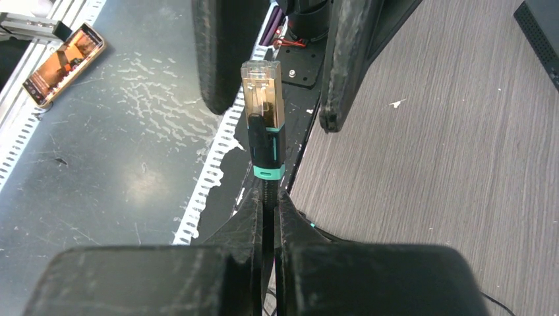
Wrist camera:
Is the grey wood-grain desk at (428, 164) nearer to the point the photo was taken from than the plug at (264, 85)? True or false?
false
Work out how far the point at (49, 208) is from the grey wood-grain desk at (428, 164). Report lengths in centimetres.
56.1 cm or so.
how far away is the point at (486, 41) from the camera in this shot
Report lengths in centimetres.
Estimated at 38.3 cm.
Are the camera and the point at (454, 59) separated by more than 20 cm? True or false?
true
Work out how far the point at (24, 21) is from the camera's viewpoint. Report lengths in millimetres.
It's about 550 mm away.
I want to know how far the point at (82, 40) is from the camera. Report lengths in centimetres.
The depth is 51.7 cm.
